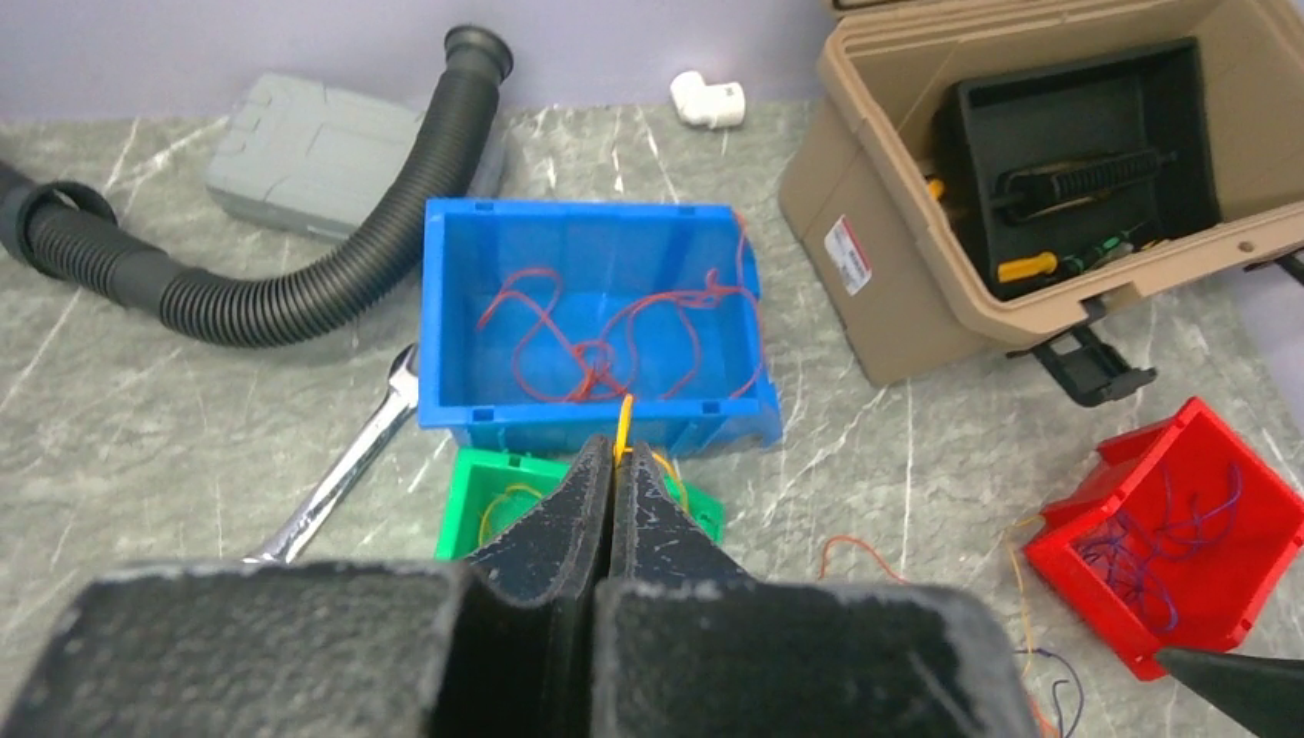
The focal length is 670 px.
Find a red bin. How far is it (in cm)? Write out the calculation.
Location: (1166, 546)
Opposite edges: (1089, 623), (1257, 456)
Apparent span = sqrt((1257 - 1089)^2 + (623 - 456)^2) = 237 px
True span: about 18.4 cm
Distance = focal length * true span / apparent span = 670 * 18.4 / 237 = 52.0 cm
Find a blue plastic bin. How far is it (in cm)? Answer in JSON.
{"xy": [626, 252], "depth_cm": 48.7}
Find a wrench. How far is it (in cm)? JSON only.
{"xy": [351, 469], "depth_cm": 45.9}
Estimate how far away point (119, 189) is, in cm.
50.9
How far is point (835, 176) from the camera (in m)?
0.51
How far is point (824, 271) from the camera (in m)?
0.56
